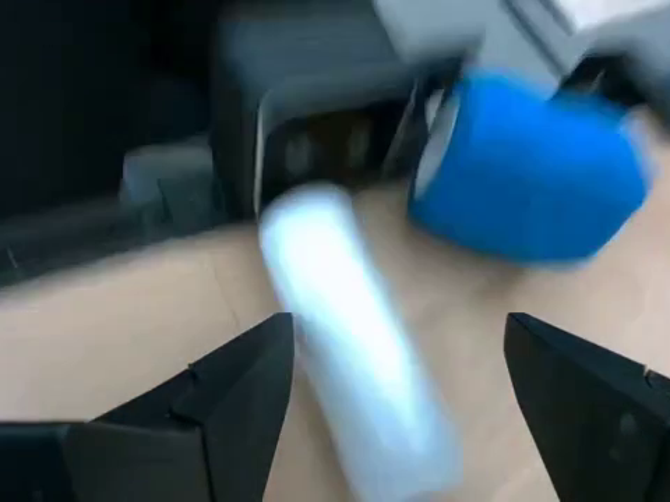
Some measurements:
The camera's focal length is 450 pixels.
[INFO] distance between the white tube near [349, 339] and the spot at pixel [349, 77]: 6.4 centimetres
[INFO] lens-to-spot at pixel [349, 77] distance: 11.1 centimetres
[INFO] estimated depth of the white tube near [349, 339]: 10.9 centimetres
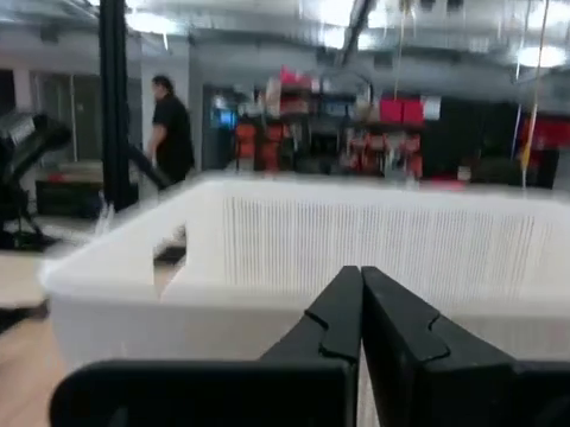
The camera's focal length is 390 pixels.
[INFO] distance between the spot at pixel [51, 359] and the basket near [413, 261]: 42.6 centimetres
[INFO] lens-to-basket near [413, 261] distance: 39.7 centimetres
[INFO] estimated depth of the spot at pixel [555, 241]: 36.4 centimetres
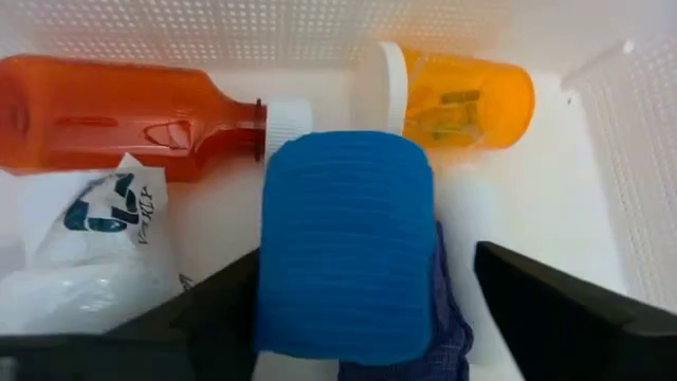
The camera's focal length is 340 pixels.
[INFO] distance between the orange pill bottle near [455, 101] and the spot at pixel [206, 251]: 11.6 centimetres
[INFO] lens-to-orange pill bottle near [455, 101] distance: 13.8 centimetres
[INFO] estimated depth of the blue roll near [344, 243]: 7.8 centimetres
